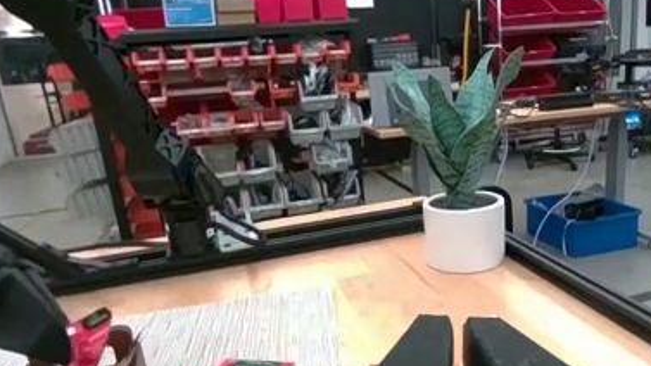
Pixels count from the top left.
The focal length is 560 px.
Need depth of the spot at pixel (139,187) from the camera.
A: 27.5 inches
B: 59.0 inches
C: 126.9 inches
A

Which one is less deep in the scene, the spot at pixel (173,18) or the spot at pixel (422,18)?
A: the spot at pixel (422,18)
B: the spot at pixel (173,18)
B

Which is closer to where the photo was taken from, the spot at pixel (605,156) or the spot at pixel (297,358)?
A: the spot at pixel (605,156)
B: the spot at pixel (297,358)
B

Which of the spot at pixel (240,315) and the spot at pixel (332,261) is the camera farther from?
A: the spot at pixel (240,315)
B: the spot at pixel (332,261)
B

